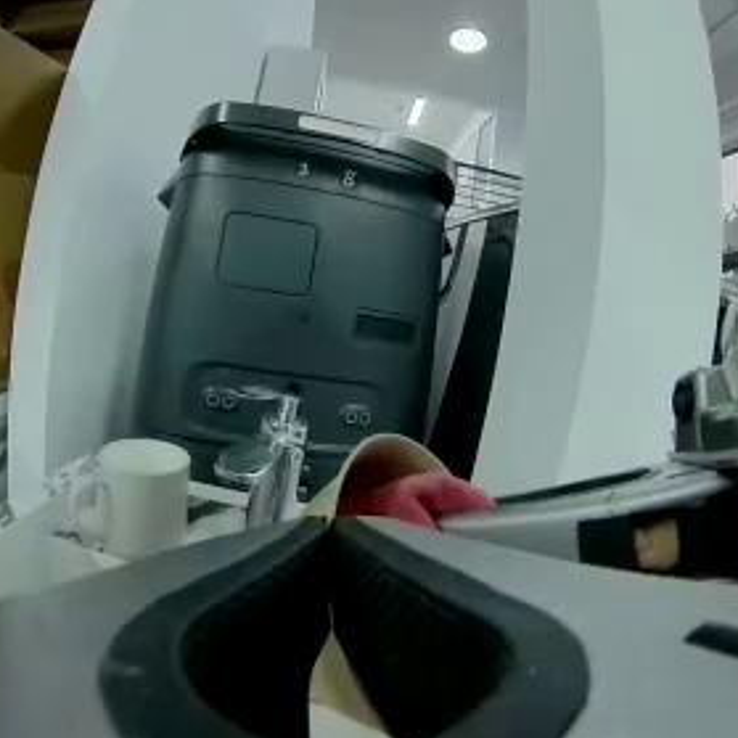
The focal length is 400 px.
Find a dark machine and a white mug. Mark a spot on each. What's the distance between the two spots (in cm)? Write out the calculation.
Dark machine: at (300, 287), depth ≈ 66.0 cm
White mug: at (130, 501), depth ≈ 31.1 cm
Gap in the image plane ≈ 25.4 cm
Depth gap = 66.0 − 31.1 = 34.9 cm
Distance = √(gap in the image plane² + depth gap²) = √(25.4² + 34.9²) = 43.2 cm
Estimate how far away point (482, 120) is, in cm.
387.2
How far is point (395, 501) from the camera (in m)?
0.13
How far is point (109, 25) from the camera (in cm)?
62.5
